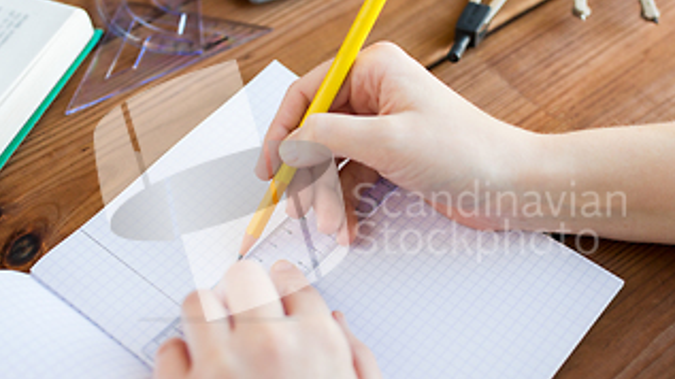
spatial distance the grid paper page at (177,213) to the yellow pencil at (341,69)	0.105 m
closest between pixel (637,348) and pixel (601,94)	Pixel (637,348)
depth reading for the grid paper page at (177,213)	0.454 m
the yellow pencil z distance from camera	0.448 m
3D distance between pixel (637,348) and pixel (373,299)	0.118 m
depth of pixel (512,284)	0.428 m
pixel (373,299) distance to camera	0.427 m
